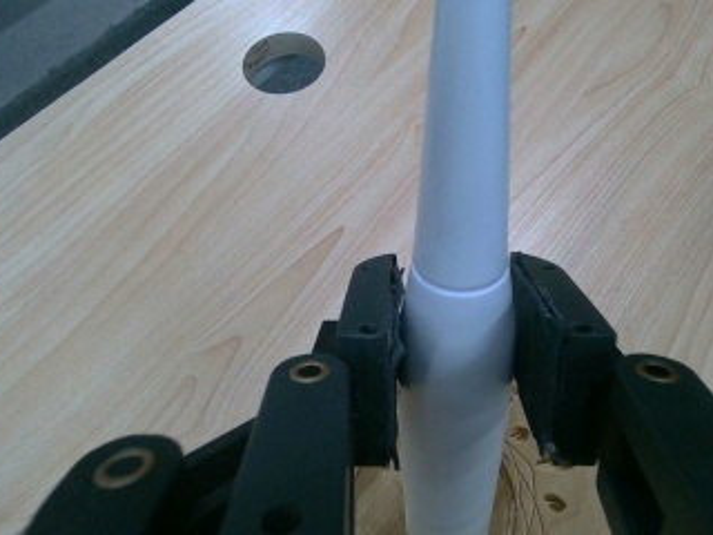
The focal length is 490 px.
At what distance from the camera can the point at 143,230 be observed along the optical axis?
25.5 cm

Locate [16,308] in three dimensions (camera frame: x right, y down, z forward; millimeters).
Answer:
(-160, 20, 244)

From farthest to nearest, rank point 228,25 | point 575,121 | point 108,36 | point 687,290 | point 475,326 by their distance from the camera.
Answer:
point 108,36
point 228,25
point 575,121
point 687,290
point 475,326

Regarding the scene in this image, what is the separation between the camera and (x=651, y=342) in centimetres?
20.3

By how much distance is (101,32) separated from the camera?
3.828 feet

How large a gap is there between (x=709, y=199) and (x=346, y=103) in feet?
0.653

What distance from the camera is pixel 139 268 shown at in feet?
0.806

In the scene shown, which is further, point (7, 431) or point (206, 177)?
point (206, 177)

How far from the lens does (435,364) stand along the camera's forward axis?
3.62 inches

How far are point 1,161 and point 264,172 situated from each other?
145 mm

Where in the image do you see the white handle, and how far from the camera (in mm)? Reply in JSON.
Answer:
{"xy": [466, 143], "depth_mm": 78}

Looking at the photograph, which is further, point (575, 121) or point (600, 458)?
point (575, 121)

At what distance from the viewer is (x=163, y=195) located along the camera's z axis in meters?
0.262

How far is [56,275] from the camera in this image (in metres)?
0.249

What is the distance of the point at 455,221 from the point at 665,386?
0.041 m

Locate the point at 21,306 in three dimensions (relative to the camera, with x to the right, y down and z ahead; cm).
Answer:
(-15.8, 1.8, 24.4)

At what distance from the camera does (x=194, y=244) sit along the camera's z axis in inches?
9.78

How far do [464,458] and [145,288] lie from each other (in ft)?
0.603
